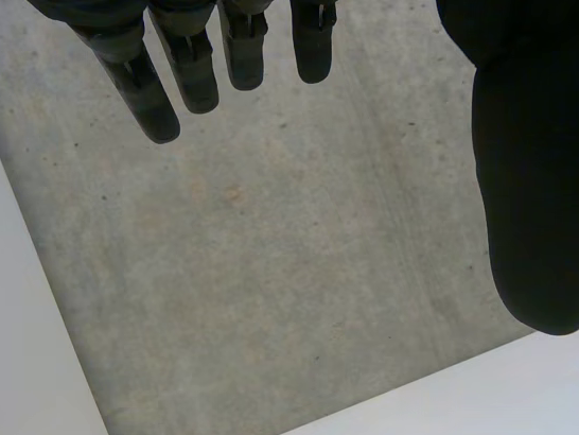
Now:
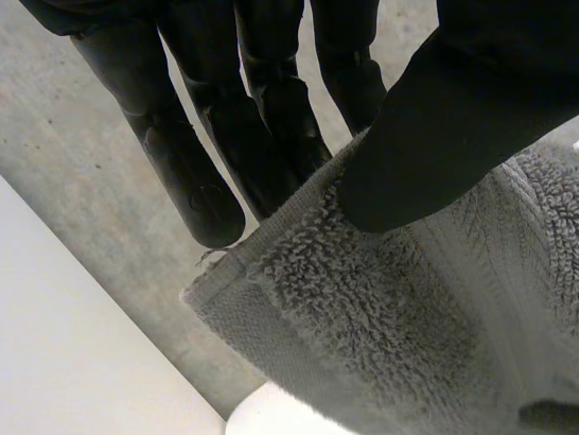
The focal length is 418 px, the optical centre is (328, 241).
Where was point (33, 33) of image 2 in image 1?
[93, 64]
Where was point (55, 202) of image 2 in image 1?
[50, 219]
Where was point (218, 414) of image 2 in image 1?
out of view
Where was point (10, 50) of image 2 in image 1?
[66, 73]
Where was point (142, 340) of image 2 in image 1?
[81, 384]
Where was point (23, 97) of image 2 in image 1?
[61, 115]
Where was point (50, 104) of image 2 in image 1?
[82, 129]
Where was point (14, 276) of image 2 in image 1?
out of view
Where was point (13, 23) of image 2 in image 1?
[78, 52]
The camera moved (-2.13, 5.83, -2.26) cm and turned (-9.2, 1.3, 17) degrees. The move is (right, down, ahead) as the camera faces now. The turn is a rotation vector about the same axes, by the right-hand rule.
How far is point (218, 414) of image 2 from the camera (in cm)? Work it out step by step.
Same point in image 1: out of view, so can't triangulate
Estimated depth ≈ 75.5 cm
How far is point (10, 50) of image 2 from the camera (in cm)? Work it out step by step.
Same point in image 1: (66, 73)
Lens distortion: small
Without the rotation = (66, 73) rotated by (9.2, -1.3, -17) degrees = (-17, 83)
Parallax in y = 83 - 50 = 33 px
Pixels from centre = 83 - 241 = -158 px
Depth = (focal length * move down - pixels from centre * move ahead) / parallax = (418 * 5.83 - (-158) * (-2.26)) / 33 = (2436.94 - 357.08) / 33 = 2079.86 / 33 = 63.0 cm
